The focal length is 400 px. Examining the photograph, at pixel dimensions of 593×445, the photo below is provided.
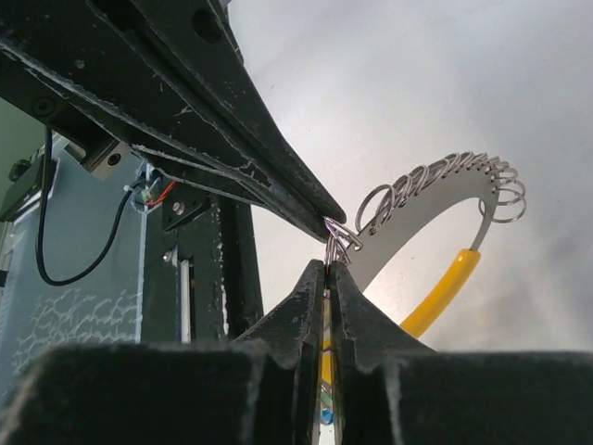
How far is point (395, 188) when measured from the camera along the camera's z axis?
0.15 m

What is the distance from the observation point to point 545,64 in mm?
257

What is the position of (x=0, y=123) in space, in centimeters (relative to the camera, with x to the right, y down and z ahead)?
(-66.7, -22.4, 95.7)

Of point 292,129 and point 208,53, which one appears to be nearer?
point 208,53

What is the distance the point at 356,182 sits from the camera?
12.70 inches

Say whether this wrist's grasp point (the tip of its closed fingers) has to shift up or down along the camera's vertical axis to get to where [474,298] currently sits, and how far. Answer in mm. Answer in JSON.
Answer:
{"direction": "down", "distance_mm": 29}

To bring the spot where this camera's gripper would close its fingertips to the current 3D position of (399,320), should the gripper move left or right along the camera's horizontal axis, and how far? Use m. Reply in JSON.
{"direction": "right", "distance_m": 0.057}

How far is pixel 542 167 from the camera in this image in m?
0.23

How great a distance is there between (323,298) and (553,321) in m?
0.16

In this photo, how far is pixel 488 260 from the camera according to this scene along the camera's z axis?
236 millimetres

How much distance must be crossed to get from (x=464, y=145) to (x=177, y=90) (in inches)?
8.67

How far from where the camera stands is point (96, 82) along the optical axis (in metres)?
0.10

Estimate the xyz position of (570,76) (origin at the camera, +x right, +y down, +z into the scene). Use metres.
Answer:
(0.179, -0.095, 0.243)

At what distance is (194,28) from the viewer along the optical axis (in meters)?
0.11

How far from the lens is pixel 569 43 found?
0.824 feet

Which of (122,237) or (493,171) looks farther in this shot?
(122,237)

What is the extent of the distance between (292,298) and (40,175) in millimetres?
804

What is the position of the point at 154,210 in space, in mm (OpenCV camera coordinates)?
(-168, -14, 491)

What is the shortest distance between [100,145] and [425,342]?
20.5 centimetres

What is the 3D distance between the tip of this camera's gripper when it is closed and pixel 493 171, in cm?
9.0

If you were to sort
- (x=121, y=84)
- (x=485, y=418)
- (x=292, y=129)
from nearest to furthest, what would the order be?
1. (x=485, y=418)
2. (x=121, y=84)
3. (x=292, y=129)

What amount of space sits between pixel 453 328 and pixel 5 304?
72.5 cm

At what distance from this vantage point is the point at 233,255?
1.286 feet

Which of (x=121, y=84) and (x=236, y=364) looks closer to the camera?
(x=236, y=364)

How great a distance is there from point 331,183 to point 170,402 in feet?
1.03

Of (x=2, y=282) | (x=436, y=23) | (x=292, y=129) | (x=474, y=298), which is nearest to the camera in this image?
(x=474, y=298)

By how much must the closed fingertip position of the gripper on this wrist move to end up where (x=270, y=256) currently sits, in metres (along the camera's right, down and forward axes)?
(-0.034, 0.012, 0.204)
